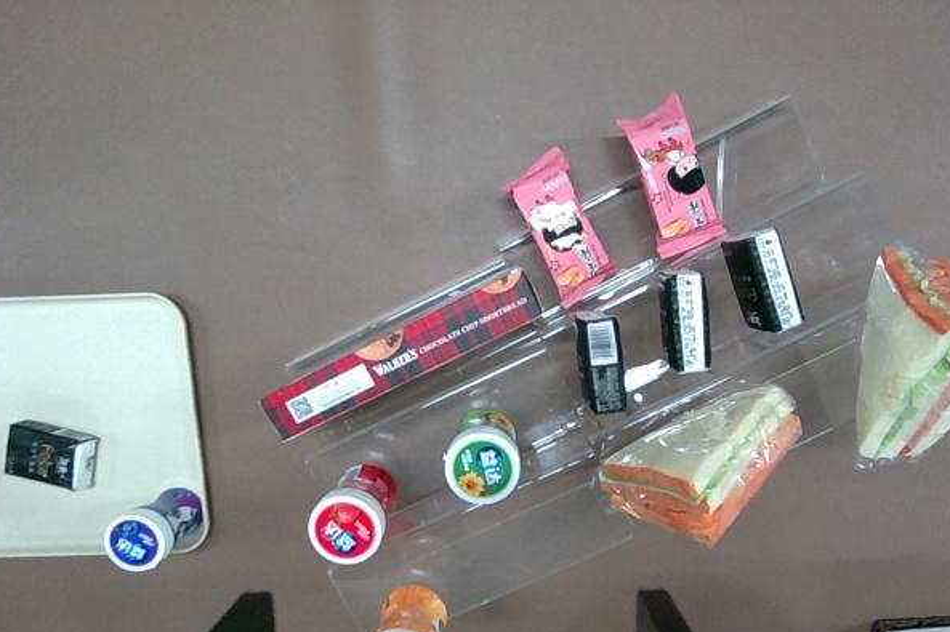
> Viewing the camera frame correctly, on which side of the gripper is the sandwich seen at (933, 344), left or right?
right
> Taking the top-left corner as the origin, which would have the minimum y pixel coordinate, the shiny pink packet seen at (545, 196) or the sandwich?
the shiny pink packet
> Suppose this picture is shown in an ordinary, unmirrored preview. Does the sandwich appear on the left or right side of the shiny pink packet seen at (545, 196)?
right
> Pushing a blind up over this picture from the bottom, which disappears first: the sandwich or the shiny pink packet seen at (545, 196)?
the sandwich
